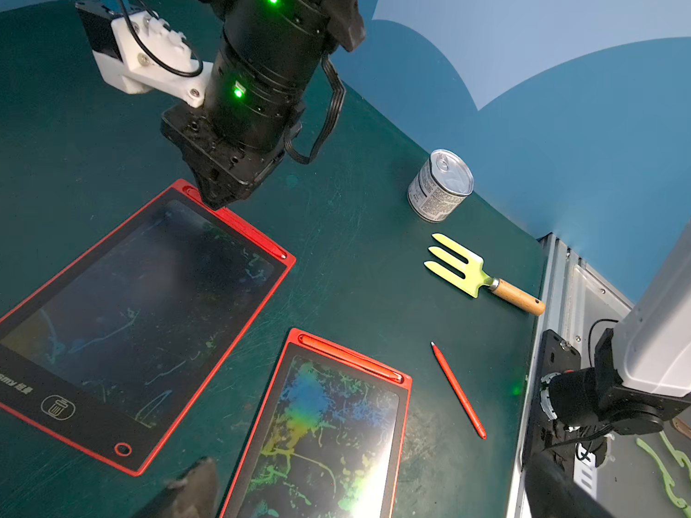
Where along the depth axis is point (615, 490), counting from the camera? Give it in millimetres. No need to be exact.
352 mm.

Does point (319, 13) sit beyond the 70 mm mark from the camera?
Yes.

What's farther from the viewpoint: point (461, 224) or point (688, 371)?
Point (461, 224).

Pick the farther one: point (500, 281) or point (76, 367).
Point (500, 281).

